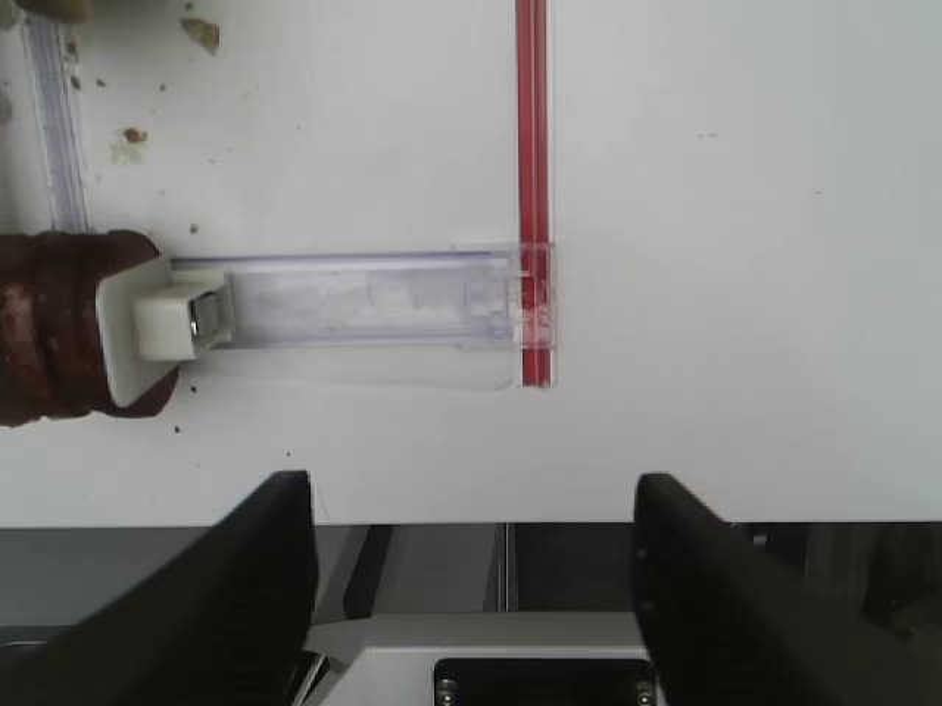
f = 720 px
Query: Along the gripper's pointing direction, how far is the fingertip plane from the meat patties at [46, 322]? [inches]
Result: 3.9 in
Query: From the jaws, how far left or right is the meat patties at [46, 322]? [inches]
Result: Left 4.9 in
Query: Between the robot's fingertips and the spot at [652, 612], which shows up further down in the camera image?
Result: The spot at [652, 612]
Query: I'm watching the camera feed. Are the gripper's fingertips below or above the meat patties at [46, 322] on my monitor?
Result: Below
